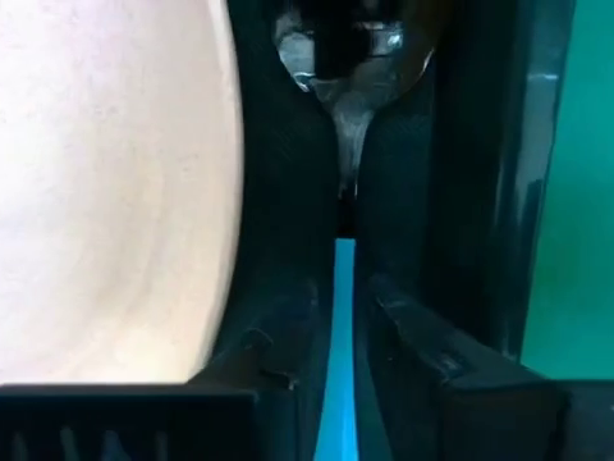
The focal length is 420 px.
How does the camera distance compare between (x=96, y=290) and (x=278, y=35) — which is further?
(x=96, y=290)

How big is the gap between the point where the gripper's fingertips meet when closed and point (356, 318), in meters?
0.009

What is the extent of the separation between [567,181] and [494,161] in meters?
0.027

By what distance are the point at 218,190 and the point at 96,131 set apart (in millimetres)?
45

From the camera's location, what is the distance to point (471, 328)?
10.2cm

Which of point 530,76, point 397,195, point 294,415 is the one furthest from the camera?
point 397,195

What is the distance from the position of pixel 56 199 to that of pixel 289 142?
8.6cm

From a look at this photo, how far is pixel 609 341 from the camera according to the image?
113 mm

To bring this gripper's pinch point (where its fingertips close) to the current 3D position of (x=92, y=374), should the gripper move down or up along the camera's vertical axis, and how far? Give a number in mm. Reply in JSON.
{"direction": "down", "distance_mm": 32}

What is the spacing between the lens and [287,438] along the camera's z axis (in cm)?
5.7

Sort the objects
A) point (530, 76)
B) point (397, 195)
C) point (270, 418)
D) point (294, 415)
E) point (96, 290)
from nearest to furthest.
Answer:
point (270, 418) → point (294, 415) → point (530, 76) → point (397, 195) → point (96, 290)

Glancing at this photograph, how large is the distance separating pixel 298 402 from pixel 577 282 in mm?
88

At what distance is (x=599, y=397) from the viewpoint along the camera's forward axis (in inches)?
1.35

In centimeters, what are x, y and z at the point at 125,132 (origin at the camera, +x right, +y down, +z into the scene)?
(-5.5, -3.0, 12.5)

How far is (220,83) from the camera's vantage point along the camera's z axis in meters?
0.111

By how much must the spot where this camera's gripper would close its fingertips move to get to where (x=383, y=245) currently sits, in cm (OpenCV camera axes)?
(0.9, -1.5, 0.3)

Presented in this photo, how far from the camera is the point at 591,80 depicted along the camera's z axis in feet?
0.329

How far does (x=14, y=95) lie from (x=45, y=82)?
1.3 cm

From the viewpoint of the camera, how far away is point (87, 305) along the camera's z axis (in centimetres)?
14.6

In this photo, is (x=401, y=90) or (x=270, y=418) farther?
(x=401, y=90)

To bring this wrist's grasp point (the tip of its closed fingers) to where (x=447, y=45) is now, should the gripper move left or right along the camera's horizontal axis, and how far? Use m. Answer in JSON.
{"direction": "right", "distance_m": 0.022}

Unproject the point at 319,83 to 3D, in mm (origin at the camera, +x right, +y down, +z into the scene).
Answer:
(3, -38, 108)

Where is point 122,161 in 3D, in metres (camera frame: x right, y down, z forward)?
(-0.057, -0.021, 0.128)

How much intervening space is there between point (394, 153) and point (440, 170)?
1.3cm

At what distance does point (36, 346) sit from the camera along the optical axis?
15.1 cm

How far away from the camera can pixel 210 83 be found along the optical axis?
0.366ft

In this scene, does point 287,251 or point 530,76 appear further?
point 287,251
